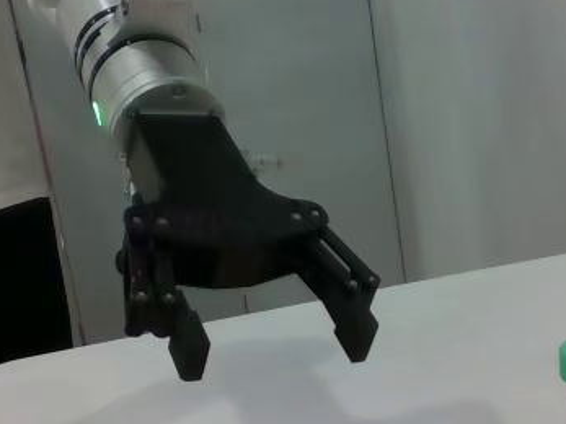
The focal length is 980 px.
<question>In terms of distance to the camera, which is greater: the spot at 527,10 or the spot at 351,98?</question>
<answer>the spot at 351,98</answer>
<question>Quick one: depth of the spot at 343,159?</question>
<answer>7.1 ft</answer>
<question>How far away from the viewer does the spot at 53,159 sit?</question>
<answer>6.6 ft</answer>
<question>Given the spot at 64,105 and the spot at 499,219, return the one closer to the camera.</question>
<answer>the spot at 499,219</answer>
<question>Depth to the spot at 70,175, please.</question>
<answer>6.6 ft</answer>
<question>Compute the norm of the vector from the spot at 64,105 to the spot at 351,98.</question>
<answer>2.0 ft</answer>
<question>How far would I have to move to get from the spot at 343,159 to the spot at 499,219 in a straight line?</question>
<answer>1.9 ft</answer>
